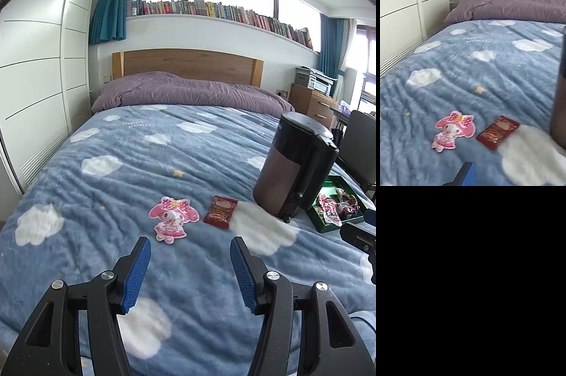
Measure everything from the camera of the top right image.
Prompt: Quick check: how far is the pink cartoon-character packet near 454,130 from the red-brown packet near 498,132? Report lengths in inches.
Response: Approx. 4.0 in

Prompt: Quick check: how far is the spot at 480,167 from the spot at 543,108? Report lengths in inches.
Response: Approx. 8.7 in

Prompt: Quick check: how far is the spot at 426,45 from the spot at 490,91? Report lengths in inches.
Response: Approx. 25.1 in

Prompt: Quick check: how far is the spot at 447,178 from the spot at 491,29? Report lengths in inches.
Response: Approx. 35.0 in

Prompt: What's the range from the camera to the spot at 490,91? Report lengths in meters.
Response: Approx. 0.526 m

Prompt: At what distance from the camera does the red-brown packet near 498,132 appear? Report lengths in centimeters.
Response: Approx. 39.1 cm

